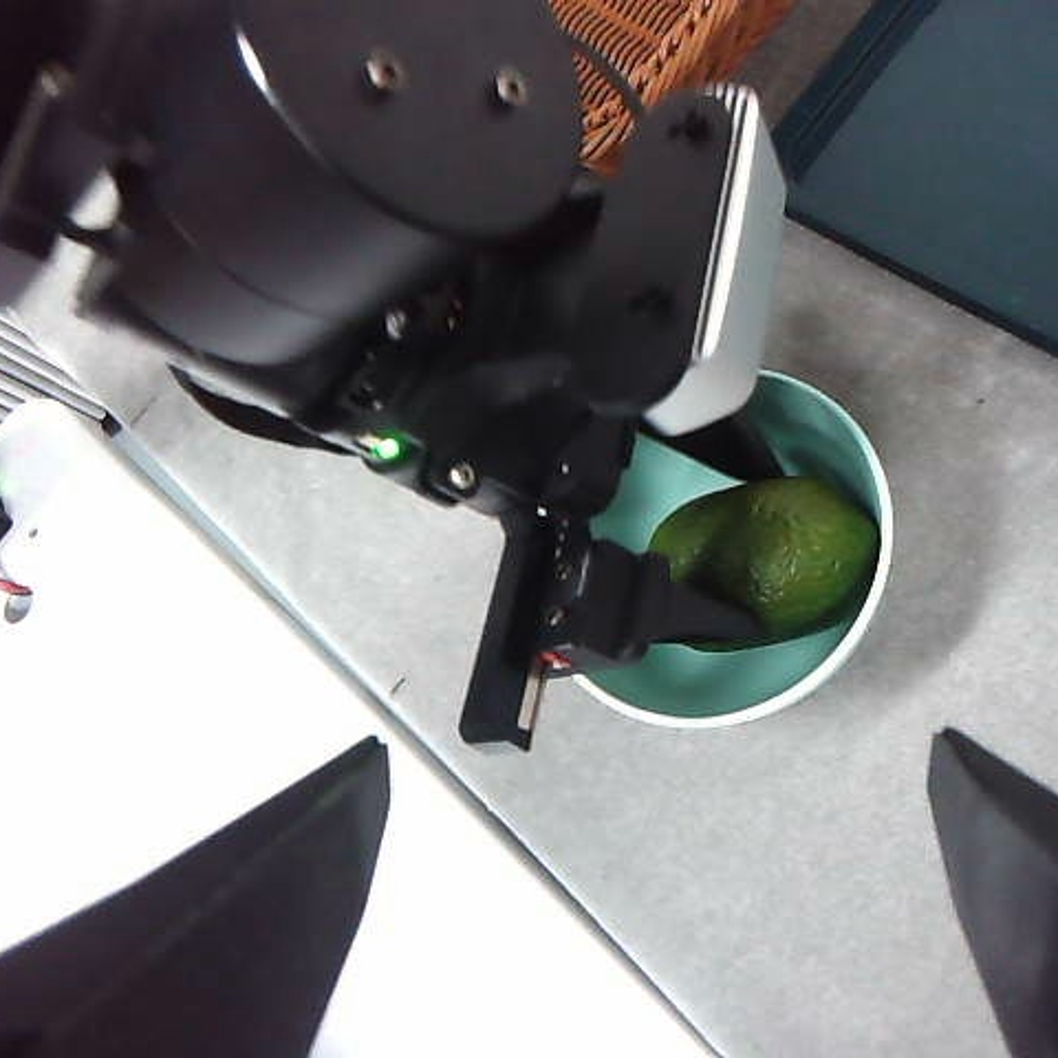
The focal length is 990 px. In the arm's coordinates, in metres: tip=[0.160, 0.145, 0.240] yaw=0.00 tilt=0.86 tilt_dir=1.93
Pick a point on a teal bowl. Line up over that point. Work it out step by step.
Teal bowl: at (677, 684)
Spot straight below the gripper: (921, 888)
Gap right in the picture ≈ -0.069 m
Gap up in the picture ≈ 0.063 m
Picture right, in the arm's axes = (cos(yaw), sin(yaw)) = (cos(0.00), sin(0.00)) = (1.000, 0.000)
Picture up, in the arm's axes = (-sin(yaw), cos(yaw)) = (0.000, 1.000)
Move = gap right · picture right + gap up · picture up = -0.069 · (1.000, 0.000) + 0.063 · (0.000, 1.000) = (-0.069, 0.063) m
Goal = tip + move = (0.160, 0.145) + (-0.069, 0.063) = (0.091, 0.208) m
Length of the move = √((-0.069)² + 0.063²) = 0.093 m
Already lined up (within 0.02 m)? 0.093 ≥ 0.02, so no
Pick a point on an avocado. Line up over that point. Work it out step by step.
Avocado: at (785, 549)
Spot straight below the gripper: (921, 888)
Gap right in the picture ≈ -0.024 m
Gap up in the picture ≈ 0.096 m
Picture right, in the arm's axes = (cos(yaw), sin(yaw)) = (cos(0.00), sin(0.00)) = (1.000, 0.000)
Picture up, in the arm's axes = (-sin(yaw), cos(yaw)) = (0.000, 1.000)
Move = gap right · picture right + gap up · picture up = -0.024 · (1.000, 0.000) + 0.096 · (0.000, 1.000) = (-0.024, 0.096) m
Goal = tip + move = (0.160, 0.145) + (-0.024, 0.096) = (0.136, 0.241) m
Length of the move = √((-0.024)² + 0.096²) = 0.099 m
Already lined up (within 0.02 m)? 0.099 ≥ 0.02, so no
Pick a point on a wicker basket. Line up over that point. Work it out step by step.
Wicker basket: at (668, 45)
Spot straight below the gripper: (921, 888)
Gap right in the picture ≈ -0.053 m
Gap up in the picture ≈ 0.296 m
Picture right, in the arm's axes = (cos(yaw), sin(yaw)) = (cos(0.00), sin(0.00)) = (1.000, 0.000)
Picture up, in the arm's axes = (-sin(yaw), cos(yaw)) = (0.000, 1.000)
Move = gap right · picture right + gap up · picture up = -0.053 · (1.000, 0.000) + 0.296 · (0.000, 1.000) = (-0.053, 0.296) m
Goal = tip + move = (0.160, 0.145) + (-0.053, 0.296) = (0.107, 0.441) m
Length of the move = √((-0.053)² + 0.296²) = 0.301 m
Already lined up (within 0.02 m)? 0.301 ≥ 0.02, so no
